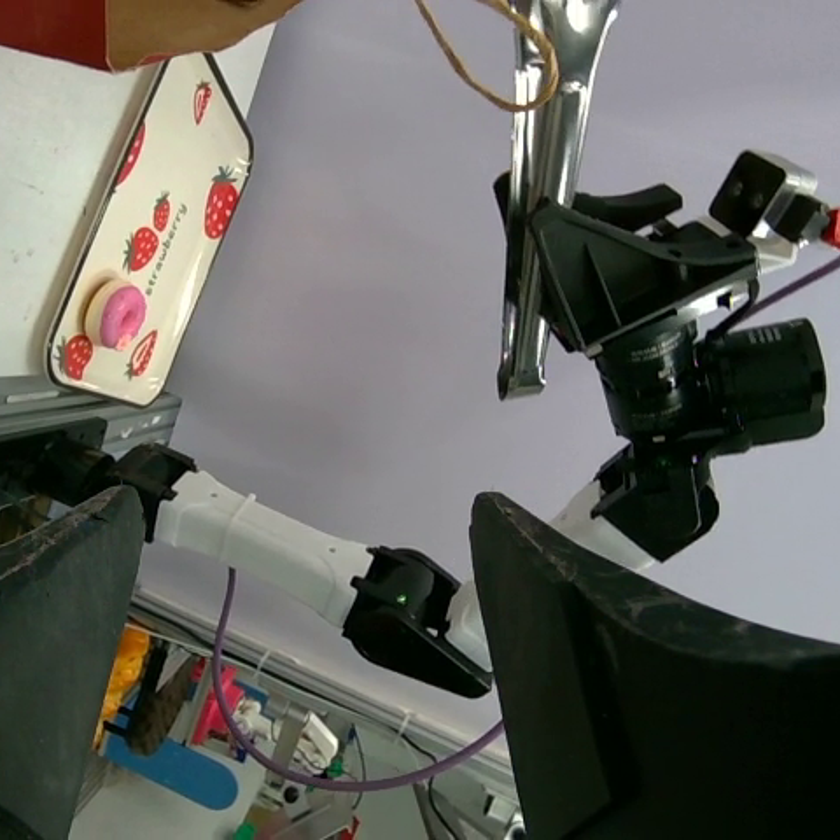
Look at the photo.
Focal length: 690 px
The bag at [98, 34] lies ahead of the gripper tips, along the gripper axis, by 6.6 cm.
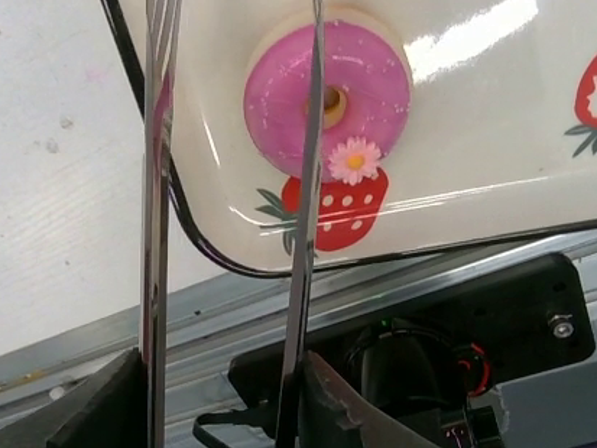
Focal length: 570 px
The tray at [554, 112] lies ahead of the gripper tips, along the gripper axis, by 13.7 cm.
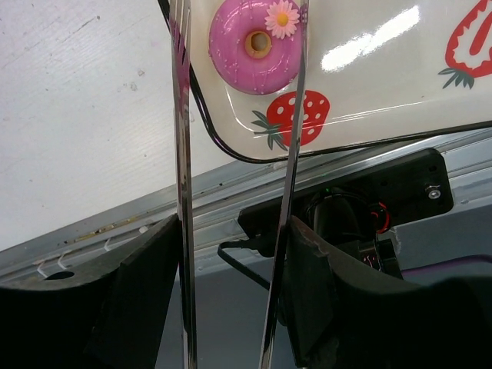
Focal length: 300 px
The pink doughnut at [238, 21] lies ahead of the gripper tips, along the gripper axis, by 11.8 cm.
